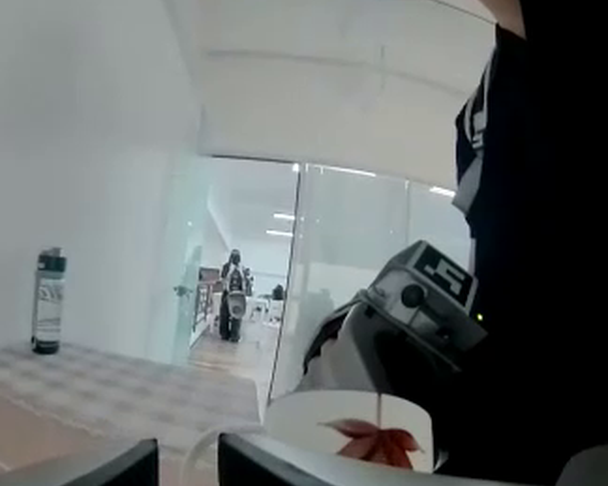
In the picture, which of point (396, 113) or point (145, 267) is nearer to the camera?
point (145, 267)

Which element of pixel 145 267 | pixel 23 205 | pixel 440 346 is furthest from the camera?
pixel 145 267

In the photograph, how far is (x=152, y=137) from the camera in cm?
124.0

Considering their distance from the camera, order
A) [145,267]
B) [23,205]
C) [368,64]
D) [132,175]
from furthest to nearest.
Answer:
1. [368,64]
2. [145,267]
3. [132,175]
4. [23,205]

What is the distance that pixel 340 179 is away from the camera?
2.860m

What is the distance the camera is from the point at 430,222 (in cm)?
299.1

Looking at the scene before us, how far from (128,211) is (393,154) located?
2.481m

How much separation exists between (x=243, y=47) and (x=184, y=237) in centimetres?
182.0

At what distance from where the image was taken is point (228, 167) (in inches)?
114.68

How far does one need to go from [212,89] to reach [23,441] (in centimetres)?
280.8

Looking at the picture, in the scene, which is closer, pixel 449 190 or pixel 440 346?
pixel 440 346

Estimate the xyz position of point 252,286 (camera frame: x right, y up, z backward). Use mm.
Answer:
(-571, -488, -3195)

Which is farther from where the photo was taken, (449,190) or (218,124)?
(449,190)

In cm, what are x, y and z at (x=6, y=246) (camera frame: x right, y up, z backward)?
(-62.8, 2.2, -39.2)

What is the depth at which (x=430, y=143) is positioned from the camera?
286.3cm

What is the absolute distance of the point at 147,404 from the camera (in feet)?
1.217

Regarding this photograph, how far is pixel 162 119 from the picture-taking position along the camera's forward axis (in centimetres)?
134.3

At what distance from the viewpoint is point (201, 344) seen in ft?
9.605

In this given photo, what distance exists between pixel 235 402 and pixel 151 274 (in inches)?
42.77

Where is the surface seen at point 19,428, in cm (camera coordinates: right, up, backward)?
(-34.1, -23.3, -18.3)

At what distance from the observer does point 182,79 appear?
5.329ft

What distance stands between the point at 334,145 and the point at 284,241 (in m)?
1.118

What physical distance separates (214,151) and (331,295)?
1752 millimetres
